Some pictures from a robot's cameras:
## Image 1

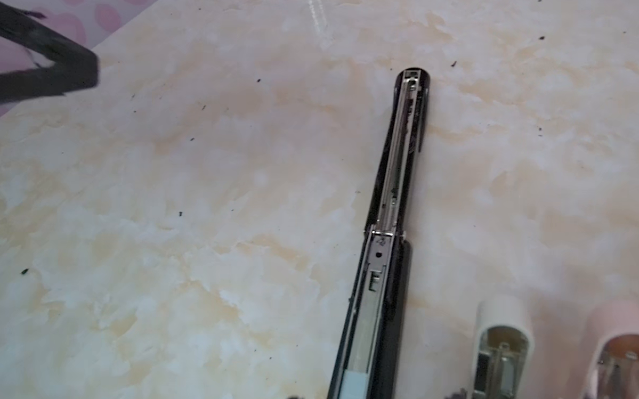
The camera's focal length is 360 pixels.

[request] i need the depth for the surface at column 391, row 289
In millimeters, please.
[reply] 200
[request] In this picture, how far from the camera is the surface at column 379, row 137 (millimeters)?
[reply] 292
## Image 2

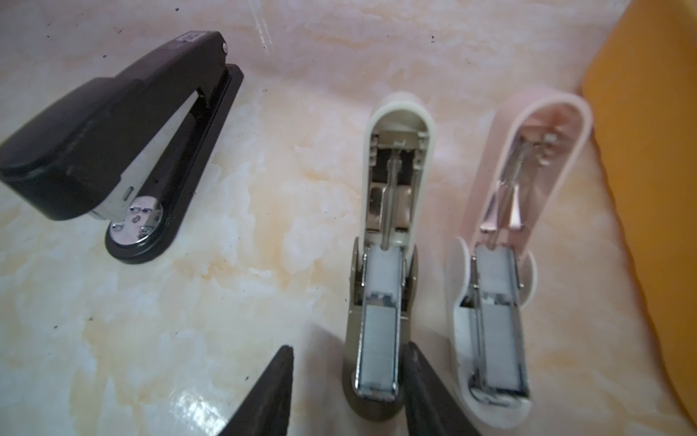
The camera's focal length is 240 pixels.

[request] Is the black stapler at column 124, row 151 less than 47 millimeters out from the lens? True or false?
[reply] false
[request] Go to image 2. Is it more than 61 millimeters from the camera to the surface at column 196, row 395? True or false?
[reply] true
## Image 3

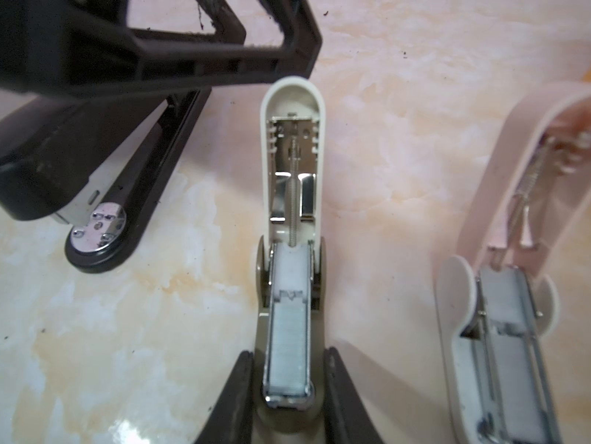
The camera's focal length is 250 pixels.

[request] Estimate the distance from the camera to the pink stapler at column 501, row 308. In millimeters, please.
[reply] 89
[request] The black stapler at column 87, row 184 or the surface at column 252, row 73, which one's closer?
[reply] surface at column 252, row 73
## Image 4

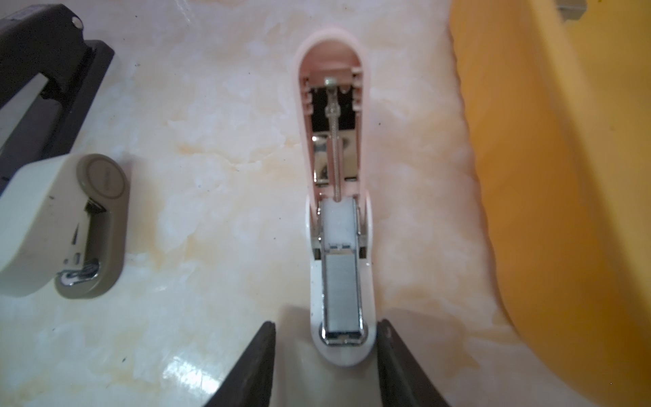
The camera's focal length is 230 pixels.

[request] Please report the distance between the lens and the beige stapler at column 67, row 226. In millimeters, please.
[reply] 99
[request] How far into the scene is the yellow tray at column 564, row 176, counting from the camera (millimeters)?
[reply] 58
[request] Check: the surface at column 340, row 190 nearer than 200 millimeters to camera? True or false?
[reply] true
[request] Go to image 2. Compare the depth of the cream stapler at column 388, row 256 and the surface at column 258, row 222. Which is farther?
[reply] surface at column 258, row 222
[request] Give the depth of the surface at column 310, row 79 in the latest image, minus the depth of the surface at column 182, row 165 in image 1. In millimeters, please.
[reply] -274
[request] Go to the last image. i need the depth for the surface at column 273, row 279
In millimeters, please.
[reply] 109
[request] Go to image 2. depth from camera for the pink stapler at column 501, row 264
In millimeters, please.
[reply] 100
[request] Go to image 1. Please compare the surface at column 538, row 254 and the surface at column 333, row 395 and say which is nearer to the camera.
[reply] surface at column 333, row 395
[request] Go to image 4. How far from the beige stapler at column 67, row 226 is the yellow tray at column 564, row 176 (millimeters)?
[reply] 178
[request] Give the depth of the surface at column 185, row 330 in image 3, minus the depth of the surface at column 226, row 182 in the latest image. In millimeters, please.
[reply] -21
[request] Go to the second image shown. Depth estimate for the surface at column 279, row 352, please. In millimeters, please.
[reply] 87
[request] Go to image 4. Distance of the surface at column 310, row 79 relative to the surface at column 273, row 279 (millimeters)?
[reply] 83
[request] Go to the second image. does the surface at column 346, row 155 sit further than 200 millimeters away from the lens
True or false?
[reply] false
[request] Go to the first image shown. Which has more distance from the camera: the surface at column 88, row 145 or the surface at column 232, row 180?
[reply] surface at column 88, row 145
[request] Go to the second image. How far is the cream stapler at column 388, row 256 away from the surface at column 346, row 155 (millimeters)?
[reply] 77
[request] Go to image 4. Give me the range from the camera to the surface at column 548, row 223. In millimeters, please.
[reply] 64
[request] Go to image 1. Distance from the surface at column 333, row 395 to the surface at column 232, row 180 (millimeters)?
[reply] 190
